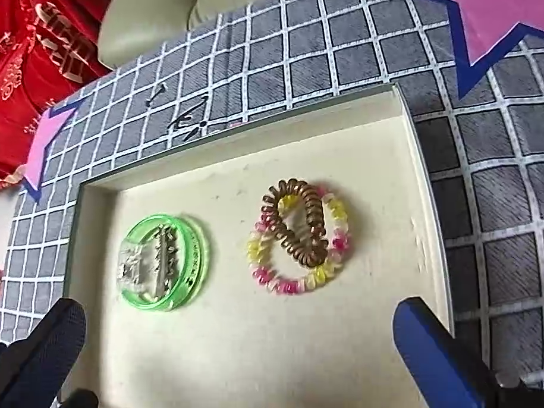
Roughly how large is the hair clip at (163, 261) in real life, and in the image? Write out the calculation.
Physical size ≈ 7.6 cm
Endpoints: (159, 310), (167, 214)
Size in pixels = √((167 − 159)² + (310 − 214)²) = 96 px
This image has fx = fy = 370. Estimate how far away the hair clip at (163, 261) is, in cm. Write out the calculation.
Distance = focal length × physical size ÷ size in pixels = 370 × 7.6 ÷ 96 = 29.3 cm
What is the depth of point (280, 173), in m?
0.257
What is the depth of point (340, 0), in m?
0.289
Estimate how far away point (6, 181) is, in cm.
144.0
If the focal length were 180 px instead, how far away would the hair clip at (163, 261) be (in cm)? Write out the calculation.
Distance = focal length × physical size ÷ size in pixels = 180 × 7.6 ÷ 96 = 14.2 cm
